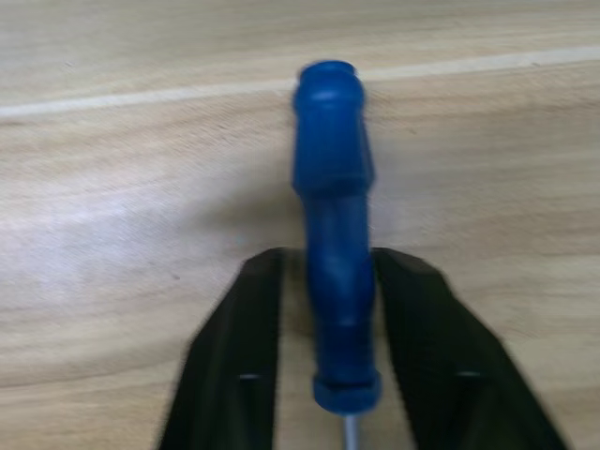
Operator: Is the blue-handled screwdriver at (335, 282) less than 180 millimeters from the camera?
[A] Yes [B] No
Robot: [A]
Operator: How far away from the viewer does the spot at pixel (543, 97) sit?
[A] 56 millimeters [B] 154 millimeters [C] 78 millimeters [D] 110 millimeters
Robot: [D]
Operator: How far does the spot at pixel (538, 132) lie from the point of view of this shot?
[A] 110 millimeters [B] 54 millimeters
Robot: [A]
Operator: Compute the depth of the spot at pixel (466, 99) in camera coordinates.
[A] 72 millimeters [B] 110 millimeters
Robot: [B]
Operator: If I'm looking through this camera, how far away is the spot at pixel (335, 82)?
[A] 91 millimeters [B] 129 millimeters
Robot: [A]
